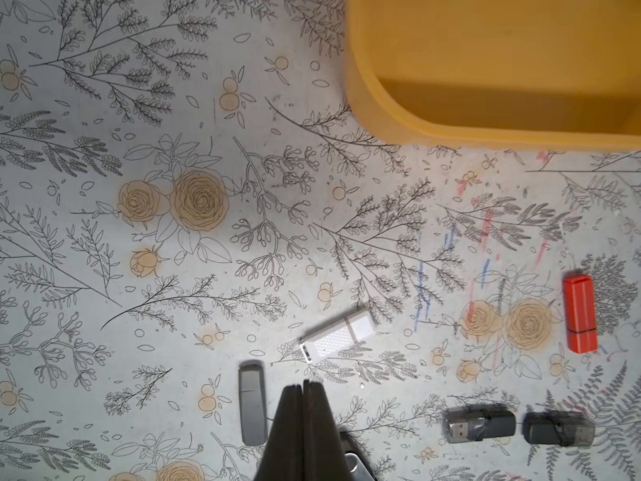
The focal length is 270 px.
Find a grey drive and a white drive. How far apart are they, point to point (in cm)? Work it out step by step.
Grey drive: pixel (252, 405), depth: about 19.7 cm
White drive: pixel (341, 335), depth: about 19.1 cm
Gap across the image: about 8.1 cm
Depth gap = 19.7 - 19.1 = 0.6 cm
Straight-line distance = sqrt(gap across the image^2 + depth gap^2) = sqrt(8.1^2 + 0.6^2) = 8.1 cm
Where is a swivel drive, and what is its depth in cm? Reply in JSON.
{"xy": [357, 463], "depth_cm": 20.0}
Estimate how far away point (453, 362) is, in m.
0.21
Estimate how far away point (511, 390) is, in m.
0.21
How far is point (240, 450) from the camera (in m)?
0.20
